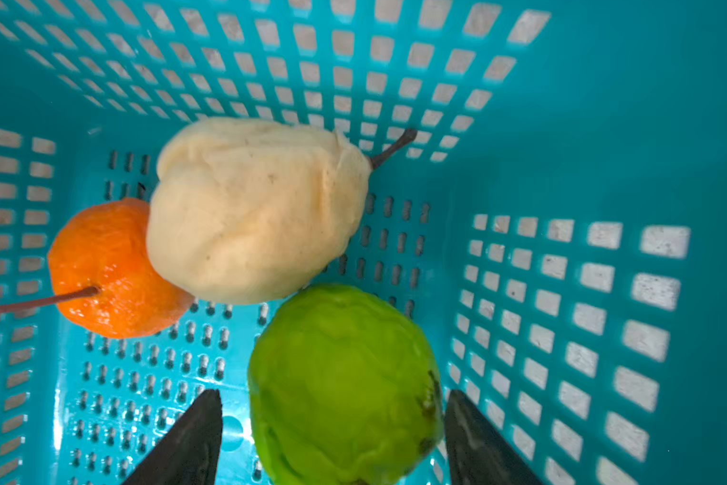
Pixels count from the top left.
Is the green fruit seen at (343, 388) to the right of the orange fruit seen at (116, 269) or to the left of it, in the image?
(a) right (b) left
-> a
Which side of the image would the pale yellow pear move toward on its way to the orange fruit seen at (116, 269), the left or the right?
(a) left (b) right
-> a
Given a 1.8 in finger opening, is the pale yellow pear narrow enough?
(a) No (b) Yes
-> a
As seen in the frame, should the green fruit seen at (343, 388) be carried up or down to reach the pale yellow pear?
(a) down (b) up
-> b
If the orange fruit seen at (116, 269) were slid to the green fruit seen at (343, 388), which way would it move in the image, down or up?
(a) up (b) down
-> b
